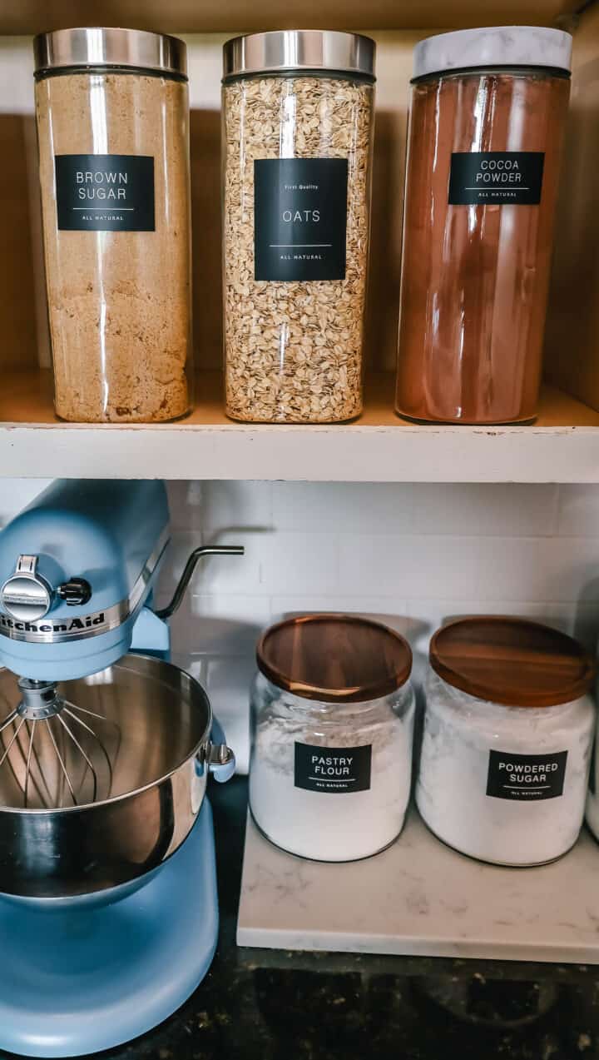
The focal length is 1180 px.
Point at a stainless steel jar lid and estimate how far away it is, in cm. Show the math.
Position in the image: (299, 53)
Edge pixels: (224, 54), (374, 51)
Apparent size = √((374 - 224)² + (54 - 51)²) = 150 px
Actual size ≈ 9.5 cm
Depth = focal length × actual size / apparent size = 1180 × 9.5 / 150 = 74.7 cm
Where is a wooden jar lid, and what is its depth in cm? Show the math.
Position in the image: (334, 657)
Edge pixels: (256, 652), (411, 664)
Apparent size = √((411 - 256)² + (664 - 652)²) = 155 px
Actual size ≈ 13.7 cm
Depth = focal length × actual size / apparent size = 1180 × 13.7 / 155 = 104.3 cm
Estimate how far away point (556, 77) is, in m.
0.74
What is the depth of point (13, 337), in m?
0.99
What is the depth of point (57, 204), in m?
0.76
